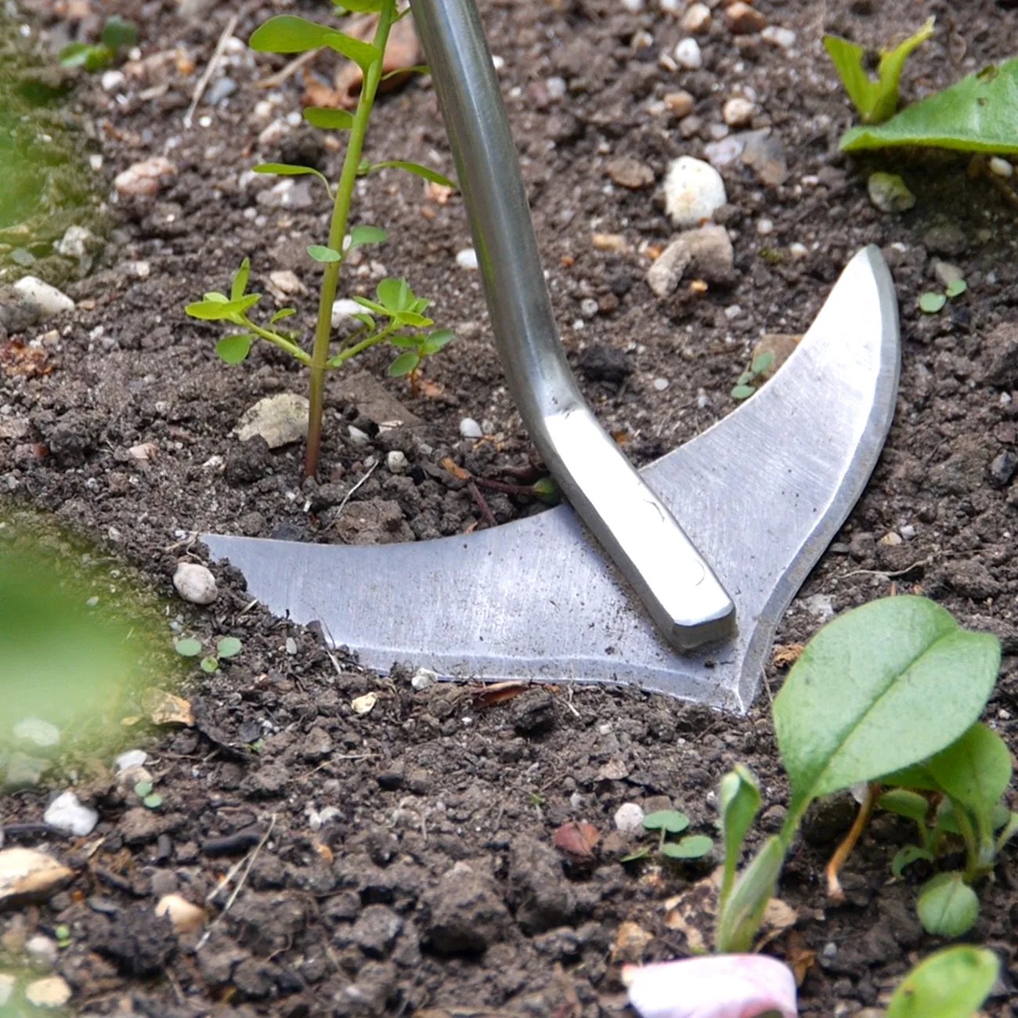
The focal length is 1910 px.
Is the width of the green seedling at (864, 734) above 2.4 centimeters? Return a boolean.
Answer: True
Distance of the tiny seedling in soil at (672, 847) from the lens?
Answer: About 39.9 centimeters
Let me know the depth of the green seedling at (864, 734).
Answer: About 37.2 centimeters
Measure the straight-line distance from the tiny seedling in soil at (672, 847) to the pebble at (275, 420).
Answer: About 16.0 centimeters
